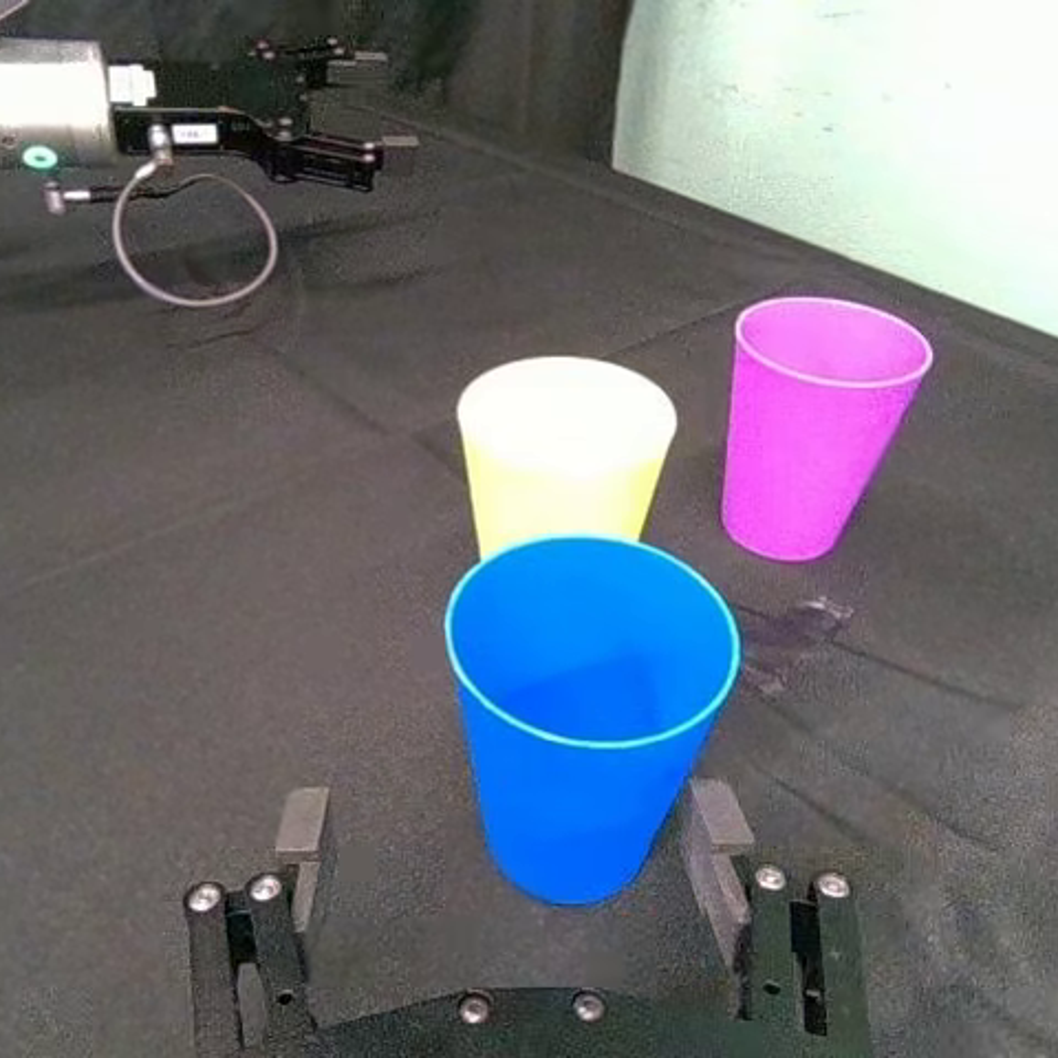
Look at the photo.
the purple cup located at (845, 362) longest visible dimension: 9.4 cm.
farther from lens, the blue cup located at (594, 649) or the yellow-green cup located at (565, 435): The yellow-green cup.
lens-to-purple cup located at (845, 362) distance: 31.8 cm.
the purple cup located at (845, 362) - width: 5.1 cm.
